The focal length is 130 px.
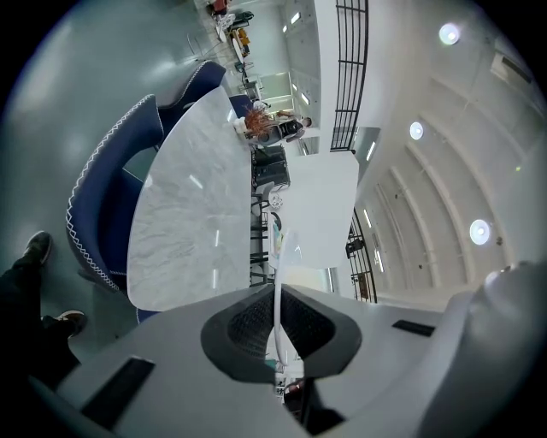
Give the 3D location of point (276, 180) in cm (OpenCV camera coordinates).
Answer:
(3.6, -111.7, 351.2)

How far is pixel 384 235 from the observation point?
5.440 metres

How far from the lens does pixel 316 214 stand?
3.511 metres

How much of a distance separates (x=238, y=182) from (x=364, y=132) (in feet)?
21.822

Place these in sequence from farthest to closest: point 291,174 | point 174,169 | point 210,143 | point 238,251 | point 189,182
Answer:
point 291,174
point 238,251
point 210,143
point 189,182
point 174,169

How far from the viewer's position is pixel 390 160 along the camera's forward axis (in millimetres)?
4409

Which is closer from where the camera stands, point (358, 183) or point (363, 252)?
point (363, 252)

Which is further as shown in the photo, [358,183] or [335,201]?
[358,183]

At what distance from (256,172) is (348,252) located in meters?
4.360

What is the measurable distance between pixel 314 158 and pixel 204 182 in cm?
473.7

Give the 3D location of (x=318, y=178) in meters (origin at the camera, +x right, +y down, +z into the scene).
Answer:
(1.390, -1.372, 3.935)

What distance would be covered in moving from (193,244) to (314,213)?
11.369 ft

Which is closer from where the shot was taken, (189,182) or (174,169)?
(174,169)

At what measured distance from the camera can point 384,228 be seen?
17.947 feet

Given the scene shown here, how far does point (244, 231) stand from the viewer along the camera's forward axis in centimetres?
75.4

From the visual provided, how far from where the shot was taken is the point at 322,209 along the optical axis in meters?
3.543

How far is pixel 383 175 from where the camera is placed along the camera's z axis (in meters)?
5.336

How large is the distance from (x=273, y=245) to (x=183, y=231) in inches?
49.87

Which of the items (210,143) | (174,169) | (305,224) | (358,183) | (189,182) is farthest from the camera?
(358,183)

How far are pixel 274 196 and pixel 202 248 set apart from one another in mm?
3328

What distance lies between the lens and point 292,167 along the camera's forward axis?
4234 mm

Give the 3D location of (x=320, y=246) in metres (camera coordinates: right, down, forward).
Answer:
(1.167, 0.676, 3.223)

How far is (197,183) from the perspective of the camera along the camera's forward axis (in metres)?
0.388
